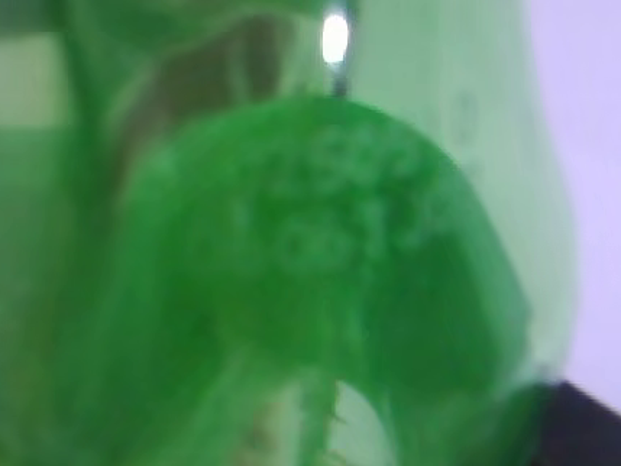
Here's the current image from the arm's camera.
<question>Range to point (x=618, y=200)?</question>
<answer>365 millimeters</answer>
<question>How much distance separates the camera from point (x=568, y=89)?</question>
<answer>356 millimeters</answer>
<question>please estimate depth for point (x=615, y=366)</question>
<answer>380 millimeters</answer>
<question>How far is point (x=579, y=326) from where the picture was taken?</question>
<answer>382 millimeters</answer>
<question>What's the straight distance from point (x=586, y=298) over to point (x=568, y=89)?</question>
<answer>107 millimeters</answer>
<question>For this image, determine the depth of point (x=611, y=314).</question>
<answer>376 millimeters</answer>
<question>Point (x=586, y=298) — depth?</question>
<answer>378 millimeters</answer>
